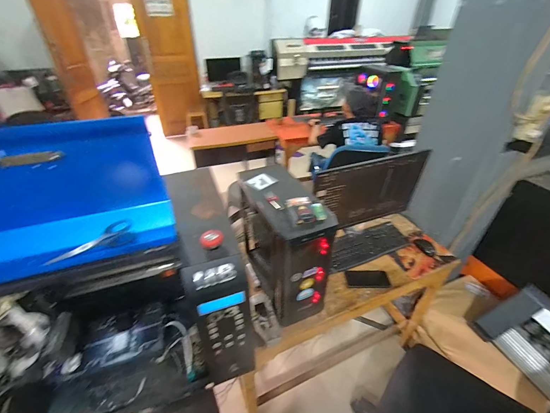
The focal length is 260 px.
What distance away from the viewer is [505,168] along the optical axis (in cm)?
107.1

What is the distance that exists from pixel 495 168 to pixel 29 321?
63.20 inches

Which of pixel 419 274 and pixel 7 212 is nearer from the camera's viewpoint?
pixel 7 212

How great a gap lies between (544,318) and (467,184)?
627 mm

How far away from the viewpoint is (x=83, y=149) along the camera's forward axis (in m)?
0.532

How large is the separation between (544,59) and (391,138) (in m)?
1.524

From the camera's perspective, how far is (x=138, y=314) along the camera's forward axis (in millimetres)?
751

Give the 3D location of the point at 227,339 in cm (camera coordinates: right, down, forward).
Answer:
(-10.5, 29.1, 58.0)

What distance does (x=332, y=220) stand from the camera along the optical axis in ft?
2.391

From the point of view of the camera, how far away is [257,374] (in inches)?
58.73

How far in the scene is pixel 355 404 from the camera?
137.5cm

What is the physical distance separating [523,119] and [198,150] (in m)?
2.162

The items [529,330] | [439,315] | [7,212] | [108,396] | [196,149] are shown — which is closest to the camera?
[7,212]

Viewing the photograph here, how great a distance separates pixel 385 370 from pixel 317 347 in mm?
379

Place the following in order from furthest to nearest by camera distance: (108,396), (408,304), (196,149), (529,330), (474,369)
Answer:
(196,149)
(408,304)
(474,369)
(529,330)
(108,396)

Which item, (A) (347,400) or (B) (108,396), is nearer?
(B) (108,396)

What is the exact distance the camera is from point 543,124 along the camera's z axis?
3.150ft

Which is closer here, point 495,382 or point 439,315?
point 495,382

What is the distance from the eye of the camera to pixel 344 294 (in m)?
1.032

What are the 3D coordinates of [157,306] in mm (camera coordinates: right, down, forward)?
(-345, 293, 768)

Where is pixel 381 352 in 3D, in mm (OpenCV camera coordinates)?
(614, 846, 1538)

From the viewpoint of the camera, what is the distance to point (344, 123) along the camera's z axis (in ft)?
6.573

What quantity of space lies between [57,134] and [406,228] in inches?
53.74
